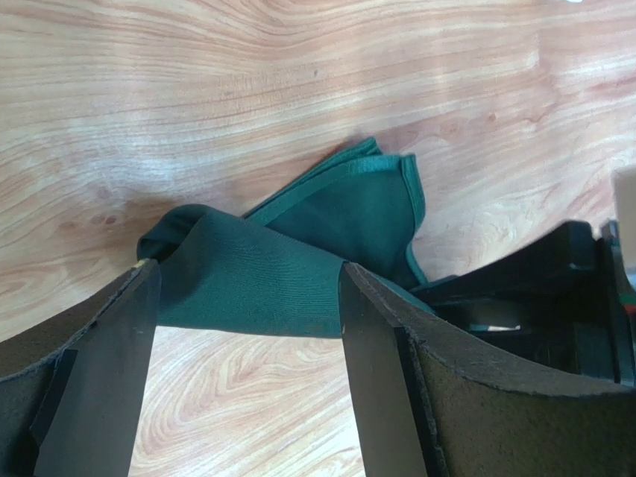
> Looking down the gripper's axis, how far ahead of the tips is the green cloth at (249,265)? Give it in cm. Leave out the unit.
3.2
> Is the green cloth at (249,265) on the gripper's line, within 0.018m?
no
